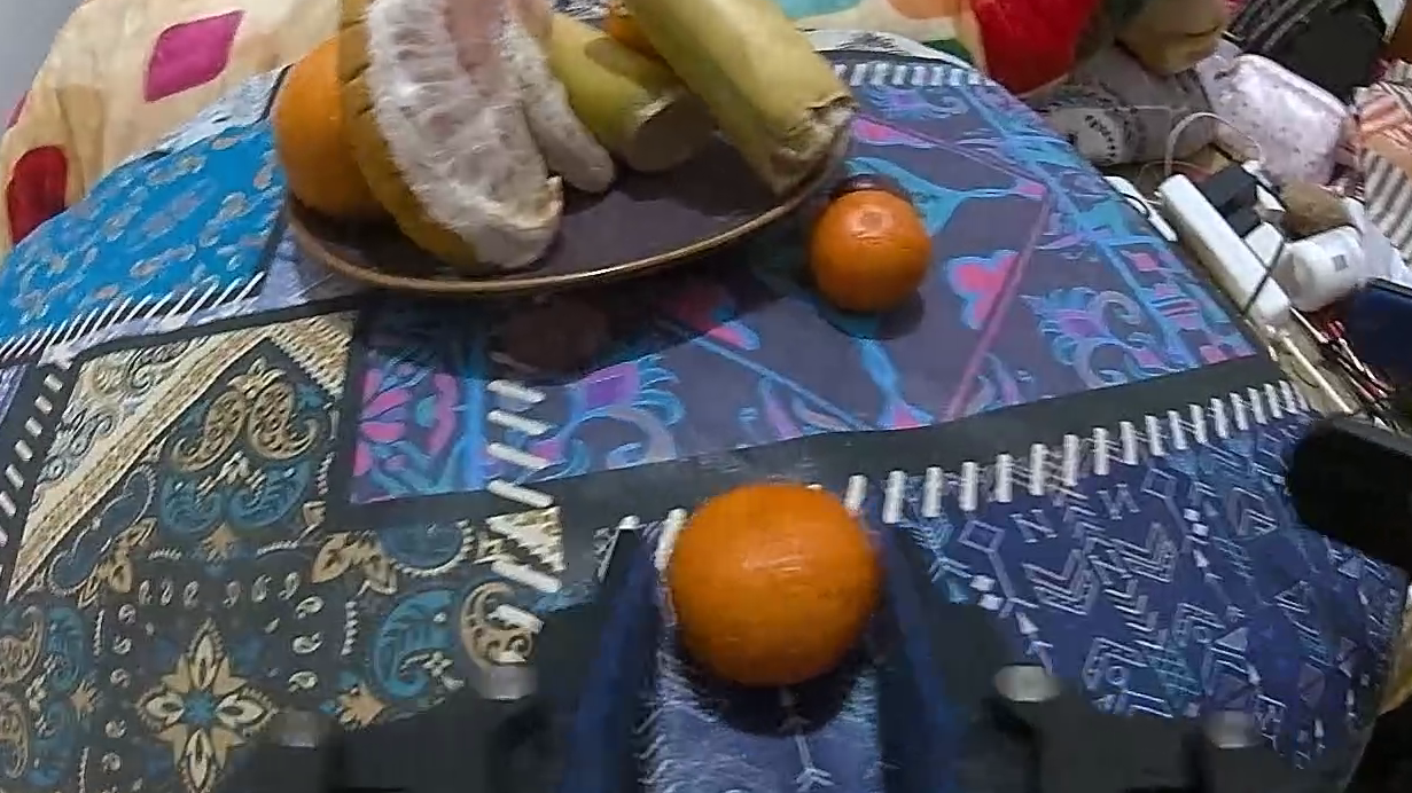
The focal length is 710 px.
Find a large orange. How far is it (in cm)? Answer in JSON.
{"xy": [306, 136], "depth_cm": 15.9}
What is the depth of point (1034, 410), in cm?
17.6
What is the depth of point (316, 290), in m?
0.182
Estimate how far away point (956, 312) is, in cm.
20.0
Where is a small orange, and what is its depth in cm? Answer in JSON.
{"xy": [772, 589], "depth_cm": 10.5}
